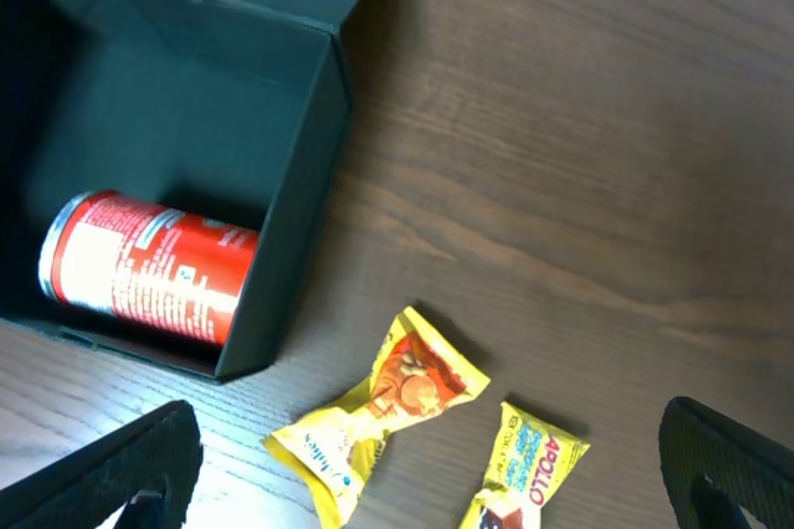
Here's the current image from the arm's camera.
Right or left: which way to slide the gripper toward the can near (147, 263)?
left
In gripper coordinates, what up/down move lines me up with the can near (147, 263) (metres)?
down 0.025
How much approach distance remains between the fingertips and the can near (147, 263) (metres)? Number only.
0.137
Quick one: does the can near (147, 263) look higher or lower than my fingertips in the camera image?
higher
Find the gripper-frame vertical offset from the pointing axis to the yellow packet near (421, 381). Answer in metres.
down 0.098
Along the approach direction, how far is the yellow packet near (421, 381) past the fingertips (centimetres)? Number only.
14.0
